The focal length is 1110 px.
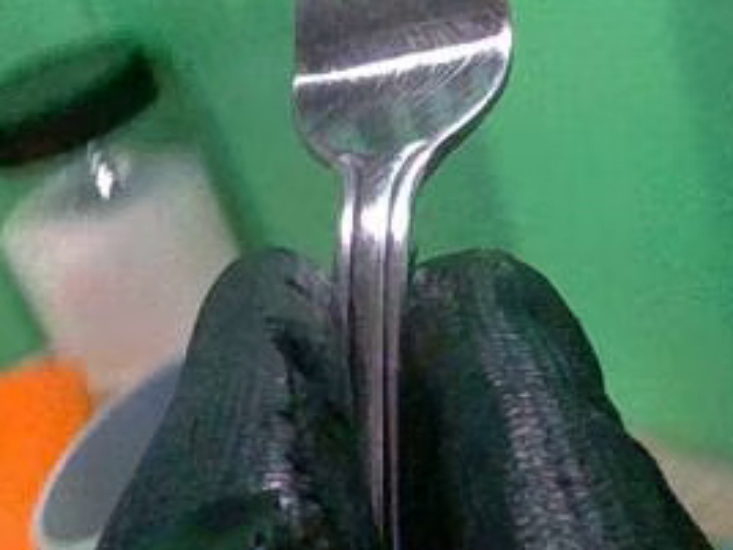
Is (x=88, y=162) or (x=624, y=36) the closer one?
(x=624, y=36)

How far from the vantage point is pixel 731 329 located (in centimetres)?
33.6

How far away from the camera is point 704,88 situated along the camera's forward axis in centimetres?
29.5

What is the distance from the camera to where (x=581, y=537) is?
0.064 m

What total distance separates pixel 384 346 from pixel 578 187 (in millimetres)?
270

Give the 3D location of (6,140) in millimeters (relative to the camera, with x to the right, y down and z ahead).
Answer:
(-158, -58, 471)

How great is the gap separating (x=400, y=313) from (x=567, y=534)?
0.103ft

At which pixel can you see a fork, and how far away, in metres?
(381,1), 0.123 metres

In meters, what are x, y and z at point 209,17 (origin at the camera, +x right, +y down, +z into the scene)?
(-0.069, -0.111, 0.470)

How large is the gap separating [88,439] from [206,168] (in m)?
0.187

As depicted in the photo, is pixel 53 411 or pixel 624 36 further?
pixel 53 411

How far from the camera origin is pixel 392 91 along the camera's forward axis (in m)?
0.117

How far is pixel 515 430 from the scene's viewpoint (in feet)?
0.233

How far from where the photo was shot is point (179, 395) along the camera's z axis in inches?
3.04

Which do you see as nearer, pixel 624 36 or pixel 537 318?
pixel 537 318

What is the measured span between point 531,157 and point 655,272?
0.172 ft

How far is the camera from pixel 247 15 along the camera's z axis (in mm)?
445

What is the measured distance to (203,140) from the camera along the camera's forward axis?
53.5 cm
